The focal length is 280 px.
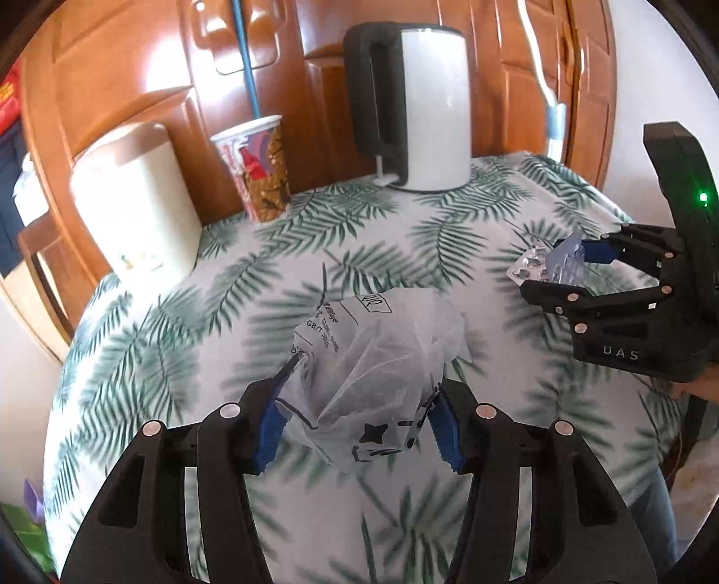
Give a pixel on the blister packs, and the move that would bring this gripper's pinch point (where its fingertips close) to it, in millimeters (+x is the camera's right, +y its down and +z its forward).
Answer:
[539,265], offset (145, -56, 53)

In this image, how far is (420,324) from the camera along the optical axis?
0.332 ft

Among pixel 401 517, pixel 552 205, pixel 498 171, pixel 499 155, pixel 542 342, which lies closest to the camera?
pixel 401 517

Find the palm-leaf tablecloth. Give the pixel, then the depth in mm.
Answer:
(180, 342), 207 mm

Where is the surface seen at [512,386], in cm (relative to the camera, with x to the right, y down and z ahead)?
(9.7, 5.8, 14.6)

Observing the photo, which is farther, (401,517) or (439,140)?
(439,140)

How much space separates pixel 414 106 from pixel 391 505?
0.366 meters

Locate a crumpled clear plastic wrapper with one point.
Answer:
[378, 373]

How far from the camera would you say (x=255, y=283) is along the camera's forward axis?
0.825ft

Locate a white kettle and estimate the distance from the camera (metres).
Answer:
(432, 108), 0.269 metres

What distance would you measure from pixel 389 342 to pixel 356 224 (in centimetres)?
23.2

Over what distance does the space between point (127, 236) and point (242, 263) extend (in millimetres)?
136

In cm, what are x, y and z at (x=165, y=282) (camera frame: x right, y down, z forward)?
(-21.7, -1.1, 25.8)

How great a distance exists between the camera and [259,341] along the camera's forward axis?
0.654 ft

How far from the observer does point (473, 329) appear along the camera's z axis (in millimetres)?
182

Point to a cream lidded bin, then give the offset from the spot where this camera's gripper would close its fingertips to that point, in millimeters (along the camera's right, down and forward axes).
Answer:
(135, 202), offset (-215, -122, 63)

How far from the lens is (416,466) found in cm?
12.3

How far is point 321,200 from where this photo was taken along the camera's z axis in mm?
362

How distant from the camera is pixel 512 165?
0.406 metres

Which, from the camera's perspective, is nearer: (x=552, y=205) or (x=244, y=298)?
(x=244, y=298)

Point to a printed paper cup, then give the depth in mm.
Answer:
[259,166], 277 mm

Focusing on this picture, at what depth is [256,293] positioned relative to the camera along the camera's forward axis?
240mm

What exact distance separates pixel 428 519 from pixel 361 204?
0.331m
